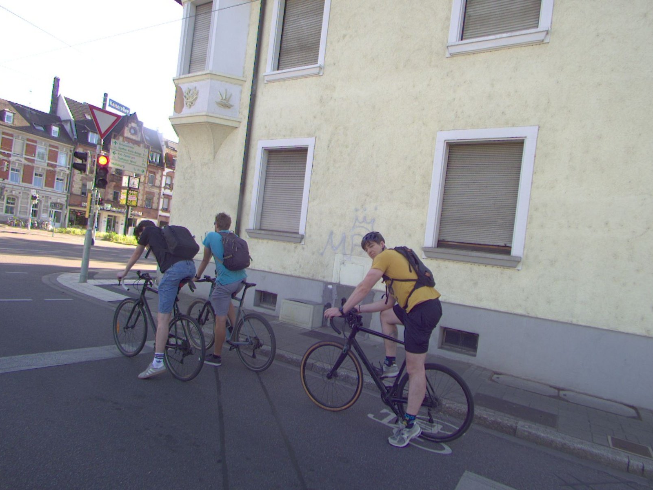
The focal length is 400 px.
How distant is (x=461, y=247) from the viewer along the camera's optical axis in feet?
22.0

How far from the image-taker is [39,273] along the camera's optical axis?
10985 millimetres

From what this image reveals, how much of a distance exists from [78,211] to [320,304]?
59274mm

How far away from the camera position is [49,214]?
53.1 metres

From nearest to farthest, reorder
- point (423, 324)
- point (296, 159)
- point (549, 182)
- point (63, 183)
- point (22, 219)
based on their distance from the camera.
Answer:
point (423, 324) < point (549, 182) < point (296, 159) < point (22, 219) < point (63, 183)

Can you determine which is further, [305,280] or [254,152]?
[254,152]

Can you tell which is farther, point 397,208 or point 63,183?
point 63,183

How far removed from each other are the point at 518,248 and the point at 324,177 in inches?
148

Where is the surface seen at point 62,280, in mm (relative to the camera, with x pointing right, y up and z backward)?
(-6728, -869, -10272)

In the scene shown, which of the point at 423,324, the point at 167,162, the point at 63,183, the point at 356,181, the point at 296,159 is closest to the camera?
the point at 423,324

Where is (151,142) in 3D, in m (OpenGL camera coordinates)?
(-28.97, 16.38, -67.37)

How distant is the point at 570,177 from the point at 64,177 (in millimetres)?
62430

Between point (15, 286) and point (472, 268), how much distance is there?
9.24 m

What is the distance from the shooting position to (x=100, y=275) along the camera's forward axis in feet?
38.8

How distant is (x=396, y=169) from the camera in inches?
283

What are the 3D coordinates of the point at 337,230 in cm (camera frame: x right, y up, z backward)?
(22, 27, -777)

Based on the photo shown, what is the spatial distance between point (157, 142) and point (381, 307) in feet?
241

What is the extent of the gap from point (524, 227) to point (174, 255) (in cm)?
495

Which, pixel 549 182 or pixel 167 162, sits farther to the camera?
pixel 167 162

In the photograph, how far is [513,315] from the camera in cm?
599

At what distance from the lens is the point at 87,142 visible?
185 feet

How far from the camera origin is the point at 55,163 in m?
53.2

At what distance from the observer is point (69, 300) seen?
794cm
